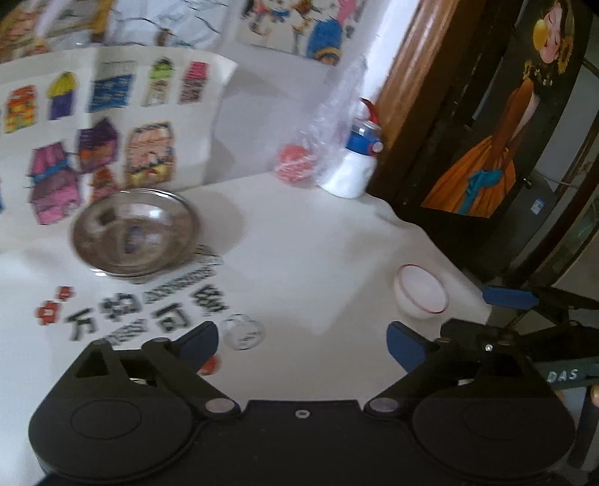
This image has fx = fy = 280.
Could you estimate how far the spot at pixel x=190, y=104 is from the camera? Tell me briefly. -> The depth is 320 mm.
Give the 3D distance separating the blue cap at x=362, y=142 and the steel bowl at x=135, y=236. Tell me briefly. -> About 400 mm.
Please report the distance between the lens and the painting at x=483, y=157. Tell me briefly. -> It's roughly 791 mm from the lens.
